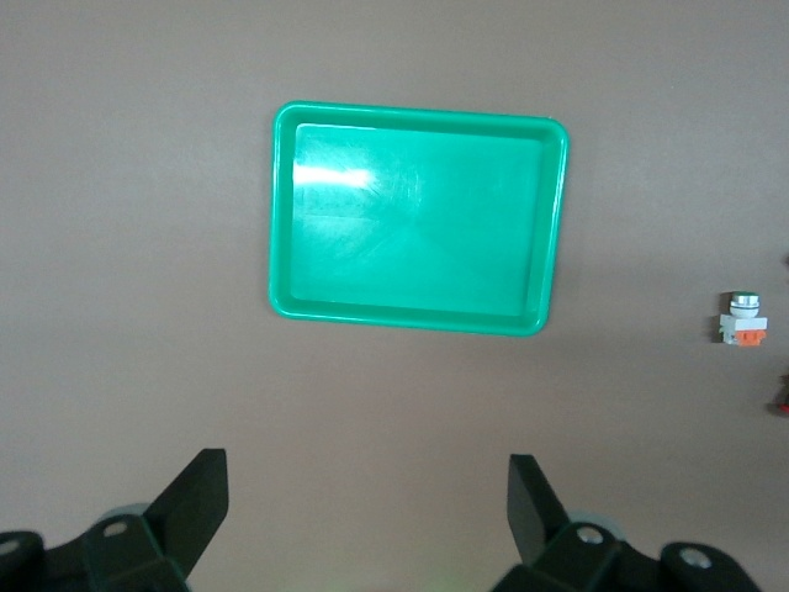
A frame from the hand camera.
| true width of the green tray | 336 mm |
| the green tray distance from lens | 581 mm |
